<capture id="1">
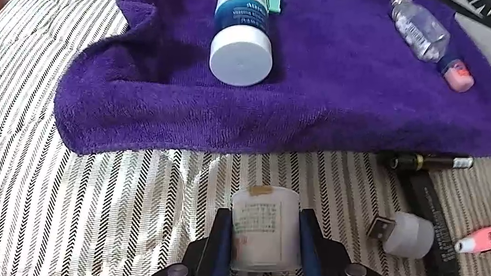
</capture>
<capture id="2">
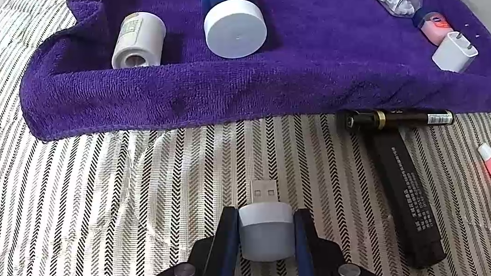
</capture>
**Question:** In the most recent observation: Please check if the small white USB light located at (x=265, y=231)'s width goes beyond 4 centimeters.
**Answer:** No.

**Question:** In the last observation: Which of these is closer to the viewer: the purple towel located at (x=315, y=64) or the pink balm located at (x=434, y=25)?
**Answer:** The purple towel.

